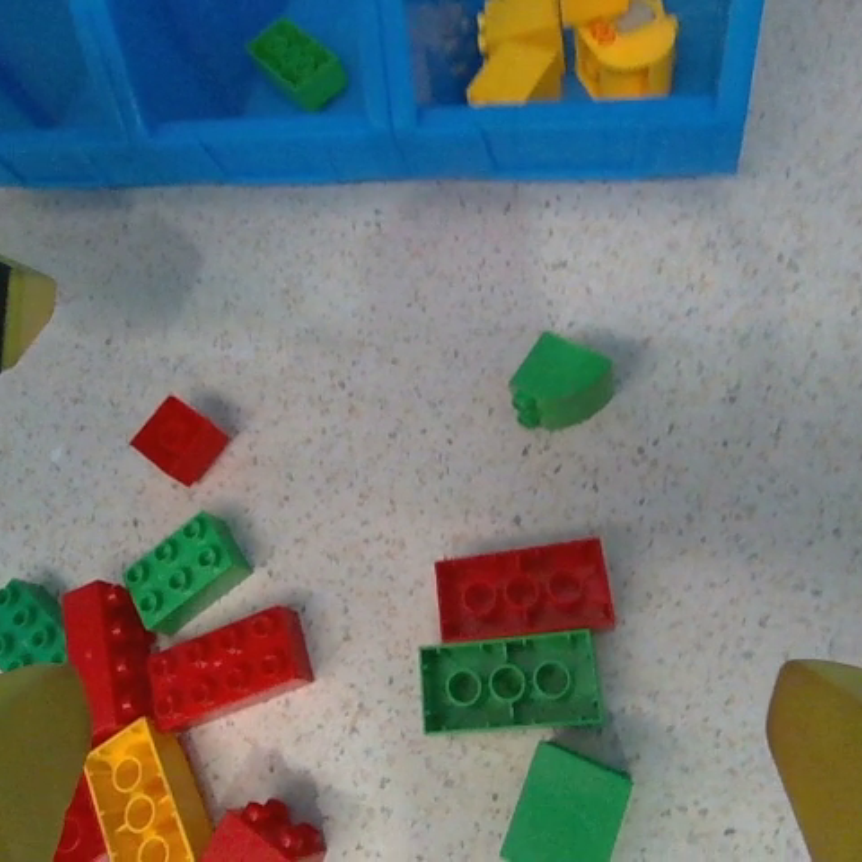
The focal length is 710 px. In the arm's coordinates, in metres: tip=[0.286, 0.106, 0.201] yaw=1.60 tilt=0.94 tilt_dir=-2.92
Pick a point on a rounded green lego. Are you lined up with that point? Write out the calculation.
Rounded green lego: at (559, 378)
Going straight down, the gripper lands at: (549, 745)
Error right in the image: about 0.016 m
Error up in the image: about 0.135 m
Image right, in the arm's axes = (cos(yaw), sin(yaw)) = (cos(1.60), sin(1.60)) = (-0.029, 1.000)
Image up, in the arm's axes = (-sin(yaw), cos(yaw)) = (-1.000, -0.029)
Move = error right * image right + error up * image up = 0.016 * (-0.029, 1.000) + 0.135 * (-1.000, -0.029) = (-0.135, 0.012) m
Target = tip + move = (0.286, 0.106) + (-0.135, 0.012) = (0.151, 0.118) m
Distance to move = sqrt((-0.135)^2 + 0.012^2) = 0.136 m
Lined up (within 0.02 m)? 0.136 >= 0.02, so no
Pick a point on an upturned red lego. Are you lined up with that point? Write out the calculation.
Upturned red lego: at (525, 591)
Going straight down, the gripper lands at: (549, 745)
Error right in the image: about -0.005 m
Error up in the image: about 0.053 m
Image right, in the arm's axes = (cos(yaw), sin(yaw)) = (cos(1.60), sin(1.60)) = (-0.029, 1.000)
Image up, in the arm's axes = (-sin(yaw), cos(yaw)) = (-1.000, -0.029)
Move = error right * image right + error up * image up = -0.005 * (-0.029, 1.000) + 0.053 * (-1.000, -0.029) = (-0.053, -0.007) m
Target = tip + move = (0.286, 0.106) + (-0.053, -0.007) = (0.233, 0.099) m
Distance to move = sqrt((-0.053)^2 + (-0.007)^2) = 0.053 m
Lined up (within 0.02 m)? 0.053 >= 0.02, so no
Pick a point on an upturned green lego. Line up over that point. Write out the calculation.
Upturned green lego: at (514, 681)
Going straight down, the gripper lands at: (549, 745)
Error right in the image: about -0.012 m
Error up in the image: about 0.022 m
Image right, in the arm's axes = (cos(yaw), sin(yaw)) = (cos(1.60), sin(1.60)) = (-0.029, 1.000)
Image up, in the arm's axes = (-sin(yaw), cos(yaw)) = (-1.000, -0.029)
Move = error right * image right + error up * image up = -0.012 * (-0.029, 1.000) + 0.022 * (-1.000, -0.029) = (-0.022, -0.013) m
Target = tip + move = (0.286, 0.106) + (-0.022, -0.013) = (0.264, 0.093) m
Distance to move = sqrt((-0.022)^2 + (-0.013)^2) = 0.026 m
Lined up before moving (within 0.02 m)? 0.026 >= 0.02, so no
